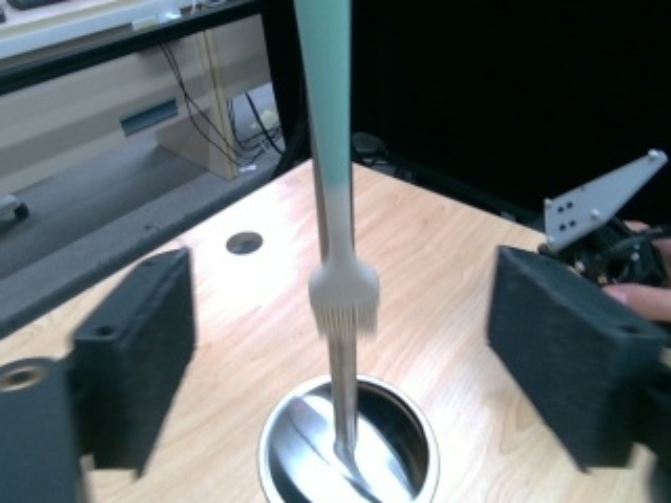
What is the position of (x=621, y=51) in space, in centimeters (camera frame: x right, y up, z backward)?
(44.2, 31.1, -74.4)

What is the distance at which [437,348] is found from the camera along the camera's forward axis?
0.46 m

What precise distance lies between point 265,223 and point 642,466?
1.541 feet

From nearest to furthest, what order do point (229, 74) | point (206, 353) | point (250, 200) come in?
point (206, 353) < point (250, 200) < point (229, 74)

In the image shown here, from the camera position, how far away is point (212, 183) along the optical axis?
187.1 cm

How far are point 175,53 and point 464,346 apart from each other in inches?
55.64

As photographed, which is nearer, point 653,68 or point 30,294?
point 653,68

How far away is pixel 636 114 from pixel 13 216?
78.64 inches

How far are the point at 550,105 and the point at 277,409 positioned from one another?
2.485ft

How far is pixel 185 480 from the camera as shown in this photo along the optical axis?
362 millimetres

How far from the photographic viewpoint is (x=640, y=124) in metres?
0.78

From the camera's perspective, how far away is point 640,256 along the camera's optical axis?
0.34 meters

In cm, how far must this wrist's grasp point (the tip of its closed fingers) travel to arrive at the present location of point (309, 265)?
44.7

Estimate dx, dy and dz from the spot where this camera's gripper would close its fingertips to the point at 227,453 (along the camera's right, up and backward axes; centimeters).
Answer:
(-9.2, -16.4, -26.5)

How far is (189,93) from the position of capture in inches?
61.94

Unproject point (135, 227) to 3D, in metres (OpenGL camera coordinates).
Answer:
(-0.755, 0.091, -1.653)

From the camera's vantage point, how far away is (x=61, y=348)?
466 millimetres

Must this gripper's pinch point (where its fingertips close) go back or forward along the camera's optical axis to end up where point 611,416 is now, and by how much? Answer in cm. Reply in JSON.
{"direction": "back", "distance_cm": 4.1}

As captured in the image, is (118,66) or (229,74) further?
(229,74)

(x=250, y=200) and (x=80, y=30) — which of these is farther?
(x=80, y=30)

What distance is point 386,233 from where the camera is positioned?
1.974 feet

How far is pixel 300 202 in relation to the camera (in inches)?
26.27

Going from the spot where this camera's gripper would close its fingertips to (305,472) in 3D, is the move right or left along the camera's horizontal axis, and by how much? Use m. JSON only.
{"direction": "left", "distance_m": 0.024}

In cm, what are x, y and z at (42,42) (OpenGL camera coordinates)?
(-76.0, 54.3, -111.3)

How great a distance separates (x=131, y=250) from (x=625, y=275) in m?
1.52

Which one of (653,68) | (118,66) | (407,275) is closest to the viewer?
(407,275)

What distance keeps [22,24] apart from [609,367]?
58.31 inches
